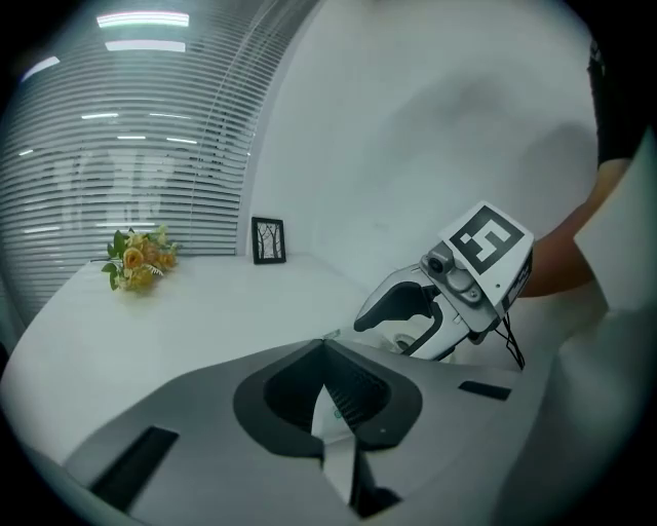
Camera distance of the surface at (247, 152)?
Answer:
Around 0.426 m.
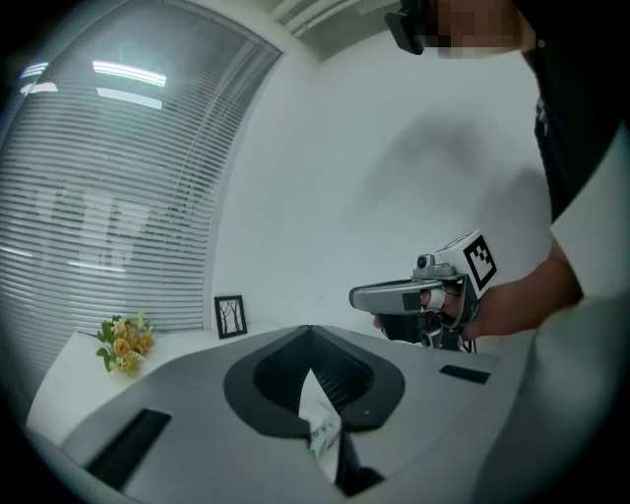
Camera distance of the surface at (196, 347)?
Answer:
Around 0.380 m.
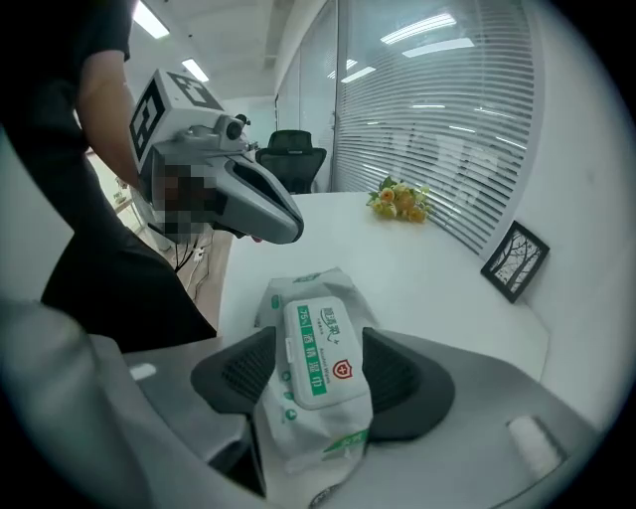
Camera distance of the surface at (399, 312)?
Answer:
Around 0.200 m.
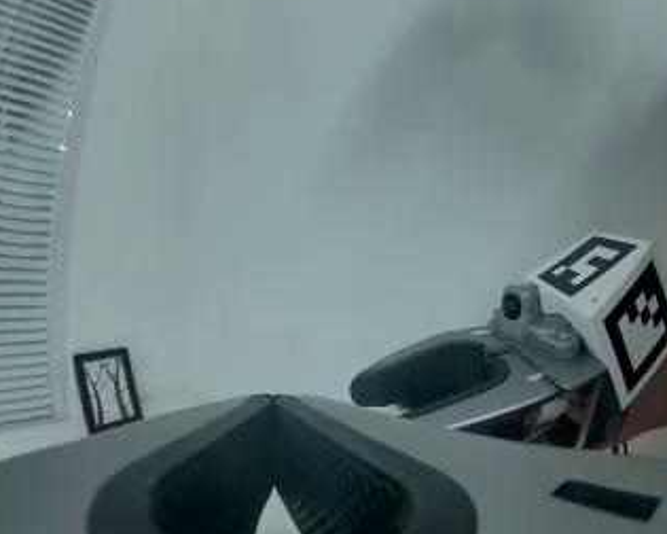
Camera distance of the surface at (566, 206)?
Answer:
Around 0.376 m.
